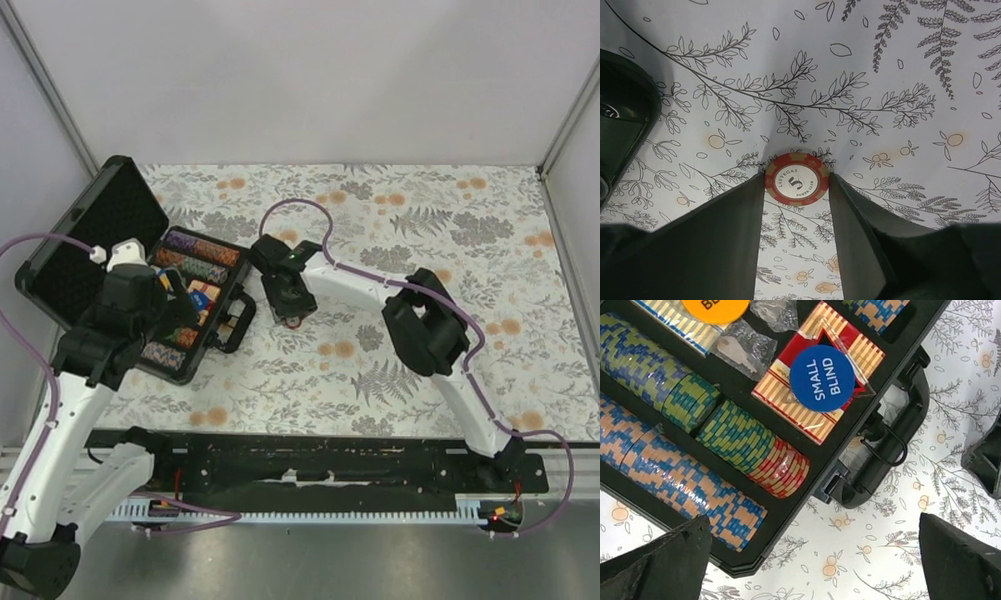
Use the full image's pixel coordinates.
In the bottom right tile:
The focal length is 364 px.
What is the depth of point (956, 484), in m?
0.375
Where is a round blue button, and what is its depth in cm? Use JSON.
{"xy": [822, 378], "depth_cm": 26.4}
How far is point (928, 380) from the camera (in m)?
0.364
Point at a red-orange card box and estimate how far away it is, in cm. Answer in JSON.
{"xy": [781, 394], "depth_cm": 27.2}
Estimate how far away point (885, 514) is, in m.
0.360
